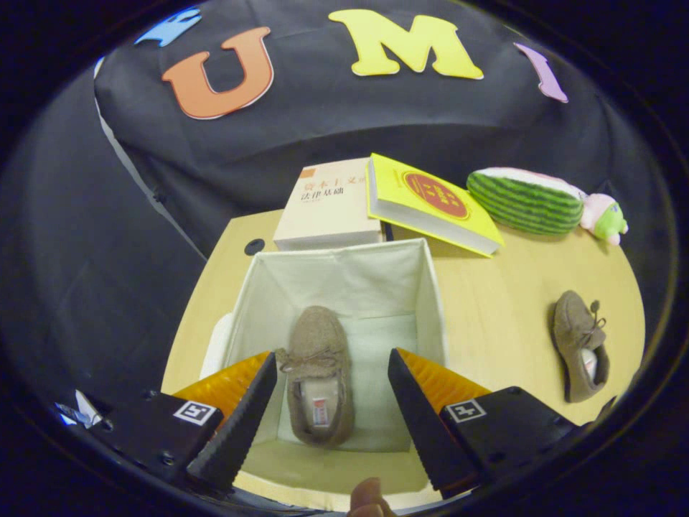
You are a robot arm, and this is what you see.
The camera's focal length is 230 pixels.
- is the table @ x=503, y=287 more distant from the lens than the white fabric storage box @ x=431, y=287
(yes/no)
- yes
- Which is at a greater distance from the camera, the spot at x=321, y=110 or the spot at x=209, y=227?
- Probably the spot at x=209, y=227.
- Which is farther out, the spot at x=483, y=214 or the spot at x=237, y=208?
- The spot at x=237, y=208 lies farther out.
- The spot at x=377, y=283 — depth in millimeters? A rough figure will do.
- About 270 mm.
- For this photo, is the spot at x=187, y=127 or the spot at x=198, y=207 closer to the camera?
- I'd say the spot at x=187, y=127.
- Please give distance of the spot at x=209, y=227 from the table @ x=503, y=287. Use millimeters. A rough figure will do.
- That's roughly 869 mm.
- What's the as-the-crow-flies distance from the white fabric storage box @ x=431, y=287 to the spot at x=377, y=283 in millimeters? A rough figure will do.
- They're about 81 mm apart.
